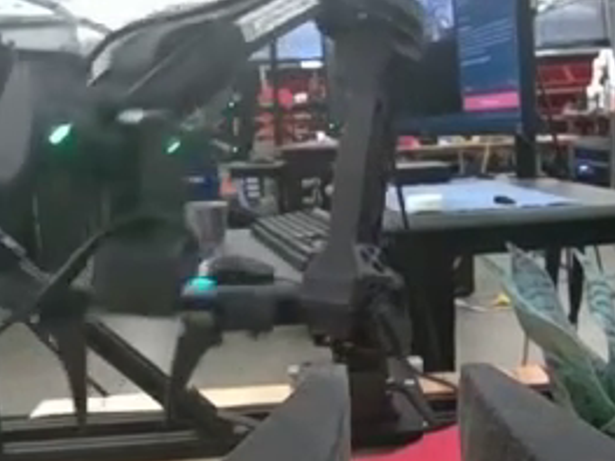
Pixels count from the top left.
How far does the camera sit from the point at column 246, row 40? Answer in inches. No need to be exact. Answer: I'd estimate 21 in.
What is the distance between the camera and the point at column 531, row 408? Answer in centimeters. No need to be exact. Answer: 9 cm from the camera.
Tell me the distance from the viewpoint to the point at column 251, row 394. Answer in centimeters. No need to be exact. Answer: Somewhere near 84 cm.
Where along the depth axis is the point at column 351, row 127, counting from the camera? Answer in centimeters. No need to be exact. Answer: The camera is 69 cm from the point at column 351, row 127.
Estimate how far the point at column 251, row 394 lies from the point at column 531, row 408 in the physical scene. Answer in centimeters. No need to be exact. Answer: approx 78 cm
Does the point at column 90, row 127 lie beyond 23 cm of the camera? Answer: Yes.
